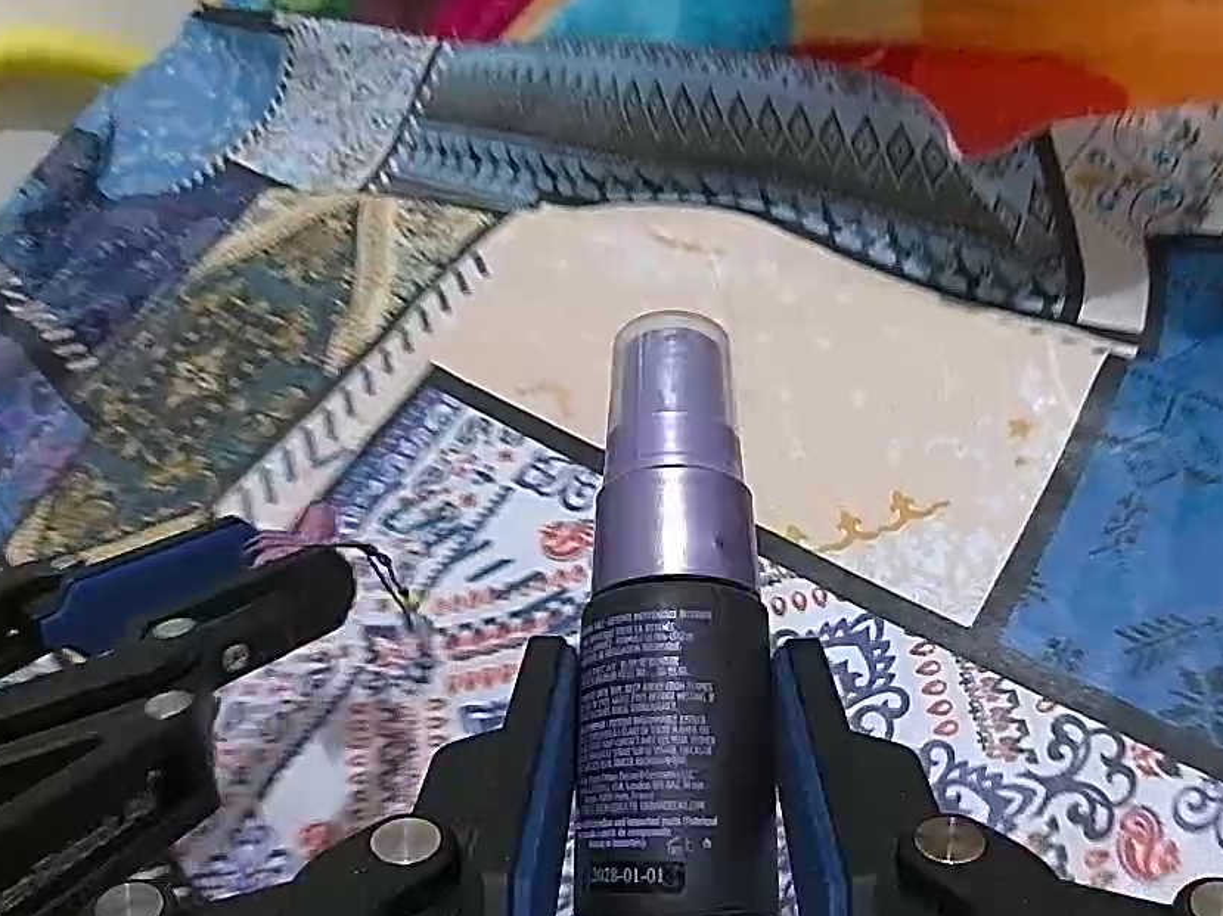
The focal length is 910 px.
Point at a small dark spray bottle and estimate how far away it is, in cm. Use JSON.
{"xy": [674, 776], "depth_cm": 10.0}
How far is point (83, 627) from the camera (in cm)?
15.3
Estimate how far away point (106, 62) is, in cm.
98.7
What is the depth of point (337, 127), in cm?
55.5
